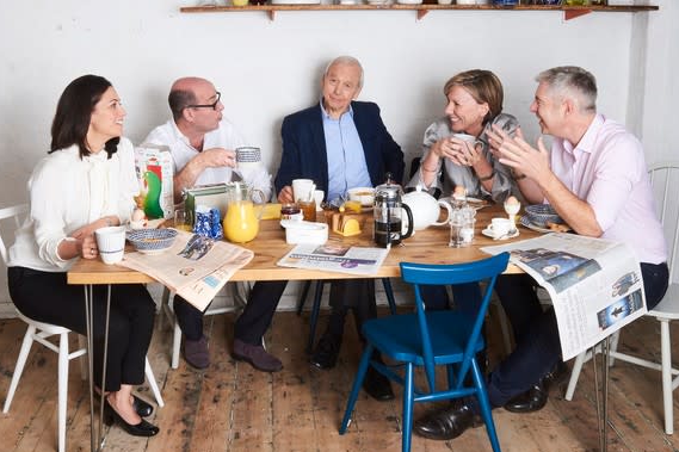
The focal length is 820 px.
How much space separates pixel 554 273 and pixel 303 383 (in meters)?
1.24

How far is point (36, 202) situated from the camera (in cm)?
248

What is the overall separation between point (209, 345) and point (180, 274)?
139 centimetres

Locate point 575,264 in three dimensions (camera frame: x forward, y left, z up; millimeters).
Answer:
(2254, -654, -106)

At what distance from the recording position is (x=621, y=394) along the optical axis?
297 centimetres

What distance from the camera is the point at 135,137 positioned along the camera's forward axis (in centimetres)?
372

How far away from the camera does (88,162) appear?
263cm

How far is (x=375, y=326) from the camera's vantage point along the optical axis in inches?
101

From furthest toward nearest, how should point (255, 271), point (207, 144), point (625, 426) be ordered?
point (207, 144) → point (625, 426) → point (255, 271)

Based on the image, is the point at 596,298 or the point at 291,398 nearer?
the point at 596,298

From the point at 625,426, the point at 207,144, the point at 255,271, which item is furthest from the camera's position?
the point at 207,144

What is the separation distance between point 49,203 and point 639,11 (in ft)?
8.67

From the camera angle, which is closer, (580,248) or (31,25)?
(580,248)

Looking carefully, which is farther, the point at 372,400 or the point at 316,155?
the point at 316,155

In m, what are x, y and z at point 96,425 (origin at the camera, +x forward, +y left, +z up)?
(2.80, 0.83, -0.68)

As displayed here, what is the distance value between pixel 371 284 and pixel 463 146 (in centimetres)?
62

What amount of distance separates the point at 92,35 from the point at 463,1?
1.63 m

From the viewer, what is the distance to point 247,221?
7.93 ft

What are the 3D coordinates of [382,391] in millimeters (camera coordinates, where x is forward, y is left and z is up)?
(2945, -155, -598)

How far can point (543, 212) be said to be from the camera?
8.73 ft

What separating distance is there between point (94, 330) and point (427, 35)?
2.01 m

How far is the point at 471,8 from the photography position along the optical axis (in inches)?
137

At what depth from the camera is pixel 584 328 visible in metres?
2.27
